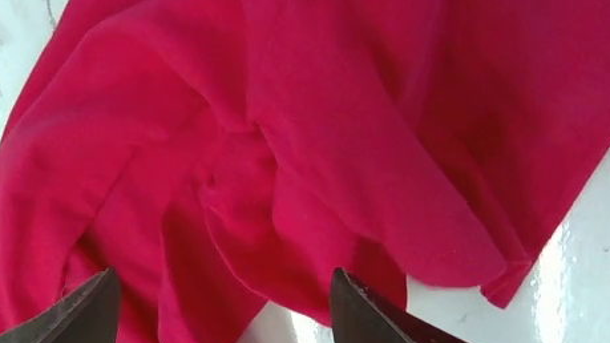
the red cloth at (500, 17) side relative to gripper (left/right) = right
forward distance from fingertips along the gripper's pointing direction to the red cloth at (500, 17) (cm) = 11.0
